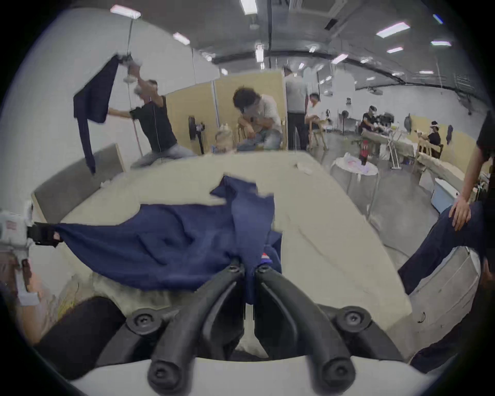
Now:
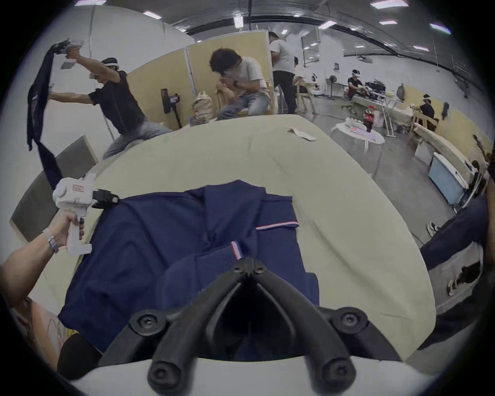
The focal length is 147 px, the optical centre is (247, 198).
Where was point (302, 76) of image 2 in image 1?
[315, 114]
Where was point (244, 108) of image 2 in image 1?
[260, 143]
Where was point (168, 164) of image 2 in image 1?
[199, 182]
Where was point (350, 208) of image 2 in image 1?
[326, 216]
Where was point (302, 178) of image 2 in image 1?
[296, 197]
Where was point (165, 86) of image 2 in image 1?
[193, 114]
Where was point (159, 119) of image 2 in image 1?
[185, 144]
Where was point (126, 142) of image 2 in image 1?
[154, 158]
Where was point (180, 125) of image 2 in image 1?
[202, 152]
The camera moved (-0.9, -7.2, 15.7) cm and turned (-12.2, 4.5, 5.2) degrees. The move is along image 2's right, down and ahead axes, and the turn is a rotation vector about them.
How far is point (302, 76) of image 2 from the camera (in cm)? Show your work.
In image 1: (315, 114)
Lens distortion: too large to triangulate
Depth by eye ≈ 208.7 cm
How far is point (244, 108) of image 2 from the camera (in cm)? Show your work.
In image 1: (260, 143)
Lens distortion: too large to triangulate
Depth by eye ≈ 124.9 cm
